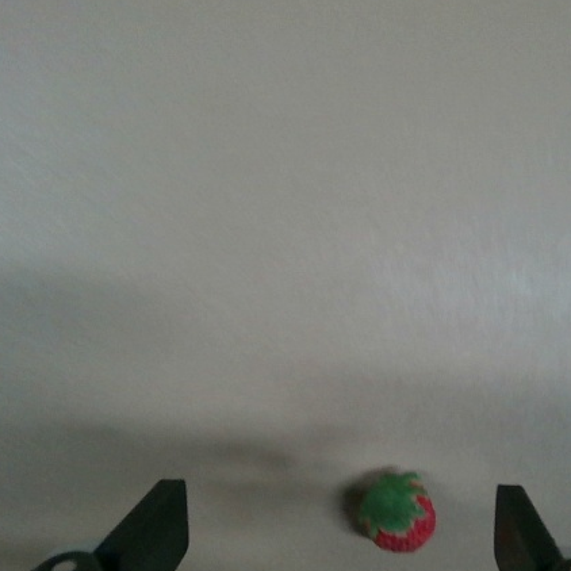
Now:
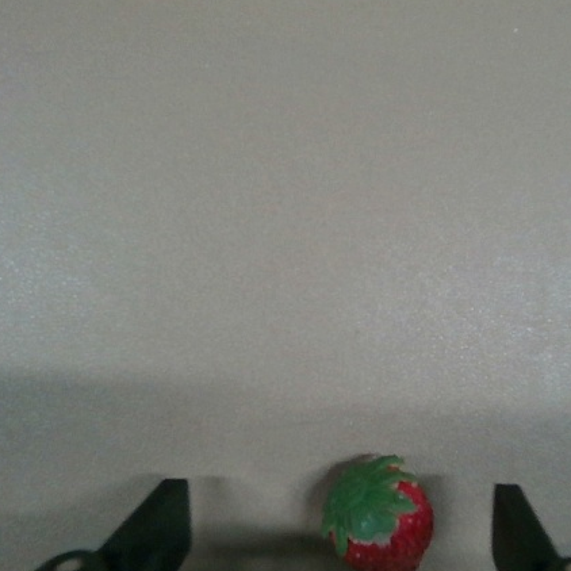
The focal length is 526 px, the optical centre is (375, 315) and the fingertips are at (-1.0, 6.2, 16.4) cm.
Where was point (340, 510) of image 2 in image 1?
[373, 509]
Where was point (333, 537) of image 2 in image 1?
[367, 526]
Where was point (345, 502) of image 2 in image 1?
[379, 504]
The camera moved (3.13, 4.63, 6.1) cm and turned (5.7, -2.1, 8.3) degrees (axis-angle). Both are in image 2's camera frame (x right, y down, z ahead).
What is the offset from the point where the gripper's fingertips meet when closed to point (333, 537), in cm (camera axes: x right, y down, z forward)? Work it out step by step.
In image 1: (367, 526)
Lens distortion: small
With the camera's turn undone = (367, 526) rotated by (-5.7, 2.1, -8.3) degrees = (422, 587)
Shift in x = 422 − 333 = 89 px
Pixels from centre = 422 − 375 = 47 px
Depth = (focal length × move right − pixels from centre × move ahead) / shift = (526 × 3.13 − 47 × 6.1) / 89 = (1646.38 − 286.7) / 89 = 1359.68 / 89 = 15.3 cm
Right of the camera = (x − centre x) × depth / focal length = (333 − 375) × 15.3 / 526 = -1.2 cm
Down from the camera = (y − centre y) × depth / focal length = (537 − 315) × 15.3 / 526 = 6.5 cm
From the fingertips = (right, down, depth) − fingertips = (-1.2, 6.5, 15.3) − (-1.0, 6.2, 16.4) = (-0.2, 0.3, -1.1) cm
Would closing now pinch that exact spot? yes
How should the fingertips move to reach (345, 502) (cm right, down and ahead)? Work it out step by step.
In image 1: (379, 504)
Lens distortion: small
With the camera's turn undone = (379, 504) rotated by (-5.7, 2.1, -8.3) degrees = (431, 562)
Shift in x = 431 − 345 = 86 px
Pixels from centre = 431 − 375 = 56 px
Depth = (focal length × move right − pixels from centre × move ahead) / shift = (526 × 3.13 − 56 × 6.1) / 86 = (1646.38 − 341.6) / 86 = 1304.78 / 86 = 15.2 cm
Right of the camera = (x − centre x) × depth / focal length = (345 − 375) × 15.2 / 526 = -0.9 cm
Down from the camera = (y − centre y) × depth / focal length = (502 − 315) × 15.2 / 526 = 5.4 cm
From the fingertips = (right, down, depth) − fingertips = (-0.9, 5.4, 15.2) − (-1.0, 6.2, 16.4) = (0.1, -0.8, -1.2) cm
Would closing now pinch that exact spot? yes
